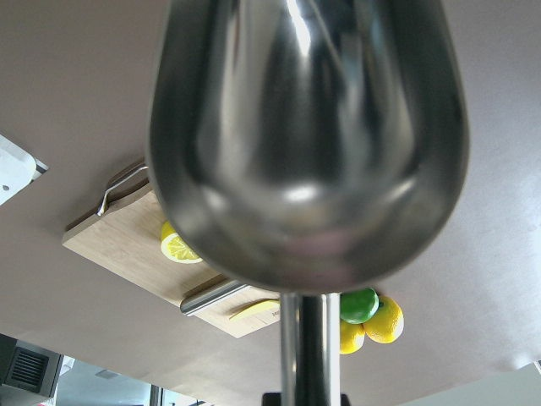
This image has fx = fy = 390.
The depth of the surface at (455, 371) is 36 in.
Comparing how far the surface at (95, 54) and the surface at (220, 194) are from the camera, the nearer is the surface at (220, 194).
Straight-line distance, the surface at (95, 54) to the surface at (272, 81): 9 in.
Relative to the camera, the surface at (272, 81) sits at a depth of 5 in.
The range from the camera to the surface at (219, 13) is 5 in.
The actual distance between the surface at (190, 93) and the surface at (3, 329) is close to 24 in.
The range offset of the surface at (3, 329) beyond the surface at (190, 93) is 17 in.
